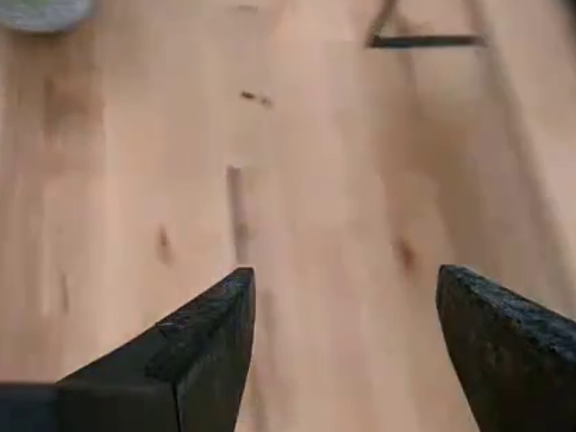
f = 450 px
The depth of the surface at column 547, row 249 is 23 cm.
Seen from the camera, the surface at column 333, row 318 lies at a depth of 34 cm.
Relative to the camera, the surface at column 378, row 67 sits at a depth of 41 cm.
The photo places the surface at column 243, row 214 at a depth of 36 cm.
Comparing the surface at column 343, row 38 and the surface at column 290, row 225, the smaller distance from the camera belongs to the surface at column 290, row 225.
Looking through the camera, the surface at column 90, row 273 is about 33 cm away.
The 3D distance between the surface at column 243, row 214 and the surface at column 290, row 225 comes to 4 cm.
